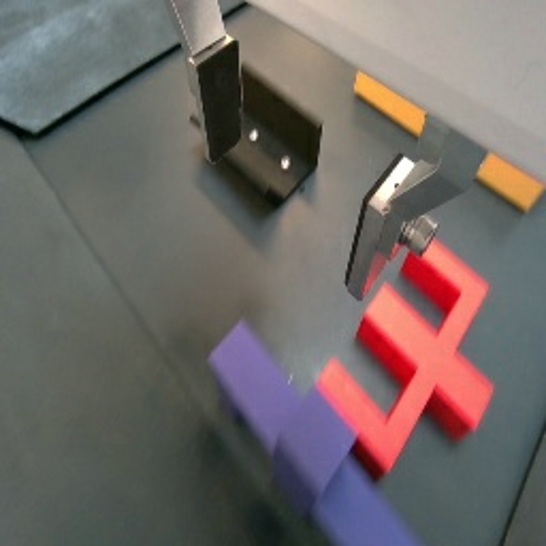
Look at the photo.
greater camera distance (the point at [527, 466], the point at [133, 265]): point at [133, 265]
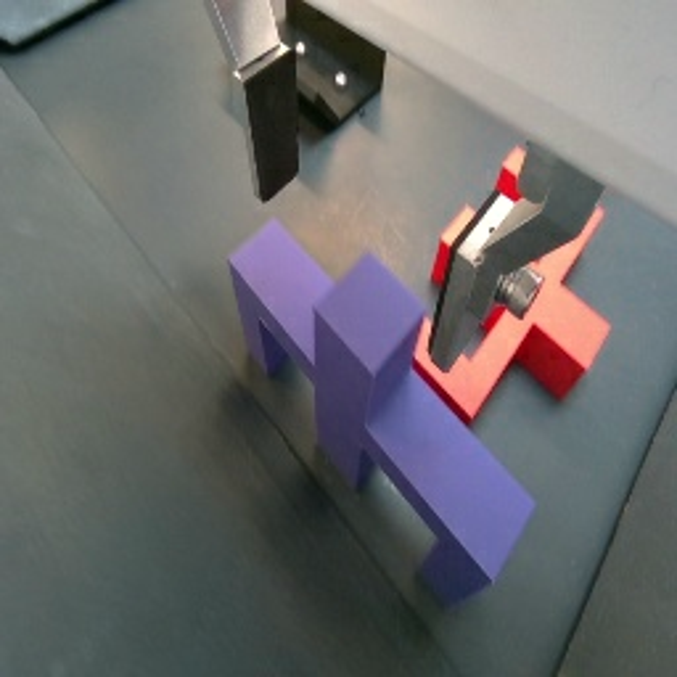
greater camera distance (the point at [109, 252], the point at [622, 654]): point at [109, 252]
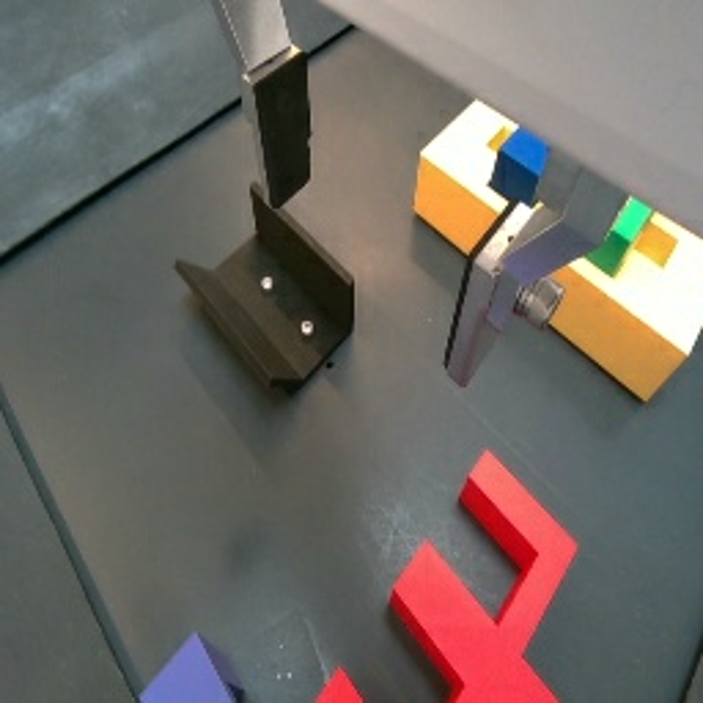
greater camera distance (the point at [218, 256], the point at [339, 281]): point at [218, 256]
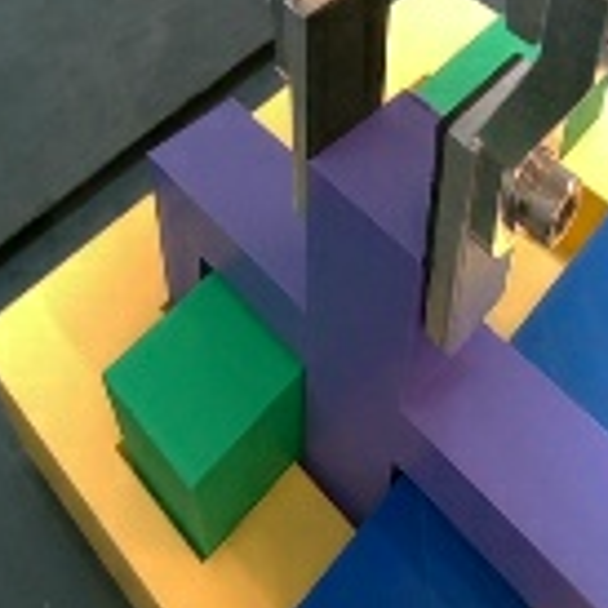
greater camera distance (the point at [503, 548], the point at [113, 548]): point at [113, 548]
